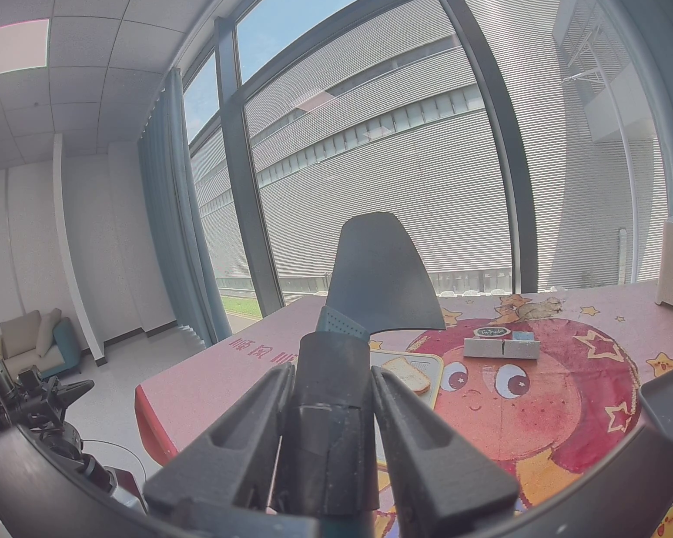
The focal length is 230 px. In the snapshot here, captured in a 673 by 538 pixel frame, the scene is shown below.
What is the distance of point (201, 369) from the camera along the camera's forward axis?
1.394 feet

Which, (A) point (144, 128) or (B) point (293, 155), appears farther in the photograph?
(A) point (144, 128)

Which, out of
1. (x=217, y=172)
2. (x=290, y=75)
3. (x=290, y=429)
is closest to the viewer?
(x=290, y=429)

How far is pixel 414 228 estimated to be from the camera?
100.6cm

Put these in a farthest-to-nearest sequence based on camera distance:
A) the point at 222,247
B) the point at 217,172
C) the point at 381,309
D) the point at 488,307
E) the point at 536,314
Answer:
the point at 222,247 > the point at 217,172 > the point at 488,307 > the point at 536,314 > the point at 381,309

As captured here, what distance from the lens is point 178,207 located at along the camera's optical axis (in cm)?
170.8

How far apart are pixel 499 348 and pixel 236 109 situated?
1915 millimetres

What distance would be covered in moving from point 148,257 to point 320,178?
2951 millimetres

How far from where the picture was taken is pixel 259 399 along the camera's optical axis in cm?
6.4

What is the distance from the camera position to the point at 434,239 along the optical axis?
38.26 inches

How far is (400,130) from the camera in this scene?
89.8 cm

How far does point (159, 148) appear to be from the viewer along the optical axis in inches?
72.16

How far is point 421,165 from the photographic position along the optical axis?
90.0 centimetres

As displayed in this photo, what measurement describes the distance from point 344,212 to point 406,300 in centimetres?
111.9

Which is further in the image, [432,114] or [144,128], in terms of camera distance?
[144,128]

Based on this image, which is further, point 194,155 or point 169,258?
point 169,258

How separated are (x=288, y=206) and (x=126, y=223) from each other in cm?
278.3

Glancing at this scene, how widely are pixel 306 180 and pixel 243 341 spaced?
1017mm

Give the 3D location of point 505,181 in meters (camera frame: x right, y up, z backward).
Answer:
(0.651, 0.326, -0.709)

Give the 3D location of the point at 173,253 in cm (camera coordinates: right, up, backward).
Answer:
(-163.1, 13.7, -196.8)

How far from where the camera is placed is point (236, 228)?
68.38 inches

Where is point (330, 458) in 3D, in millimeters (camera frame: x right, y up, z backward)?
(-2, -58, -58)

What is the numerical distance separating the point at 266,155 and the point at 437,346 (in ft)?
4.971
